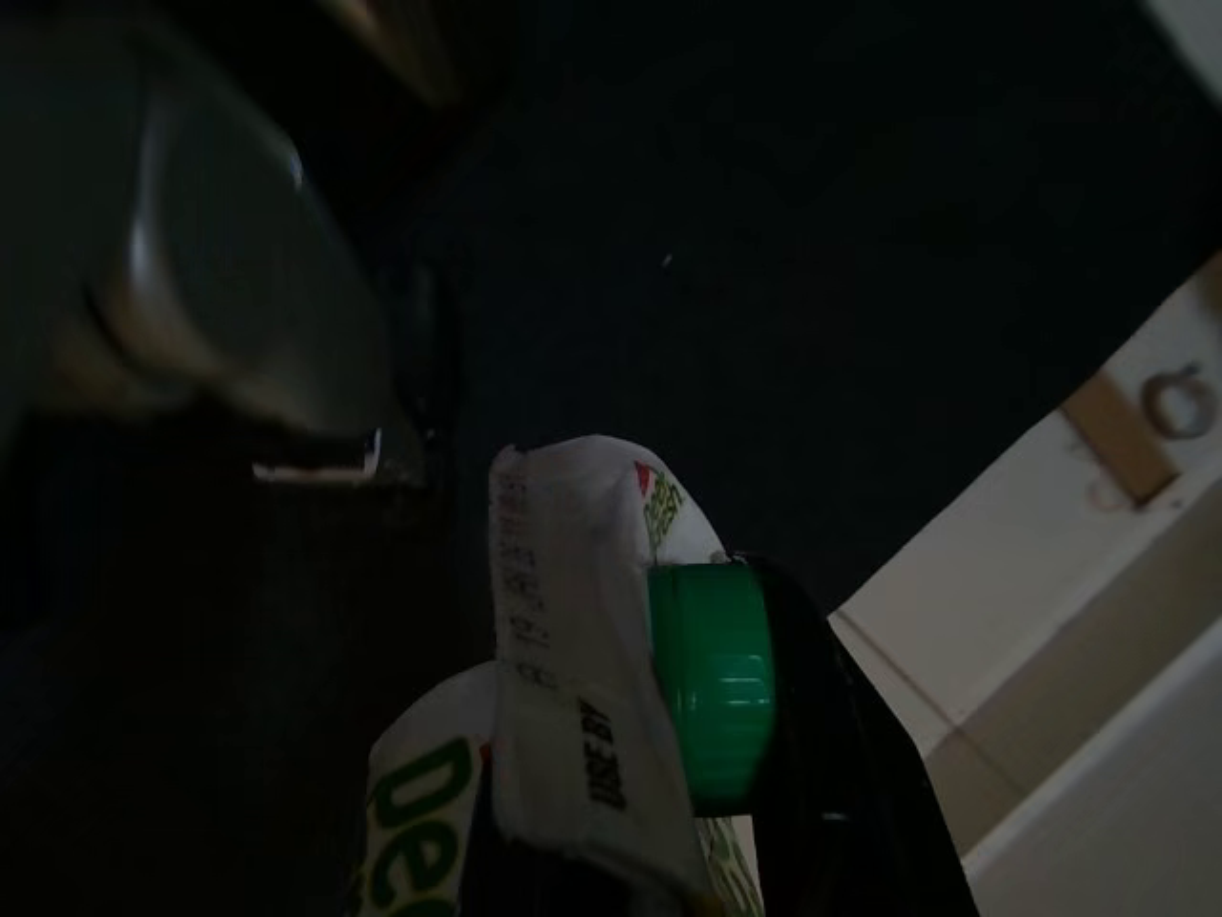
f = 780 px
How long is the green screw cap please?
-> 23 mm
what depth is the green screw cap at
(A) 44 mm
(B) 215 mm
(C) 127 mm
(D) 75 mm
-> (D)
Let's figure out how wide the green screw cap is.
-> 10 mm
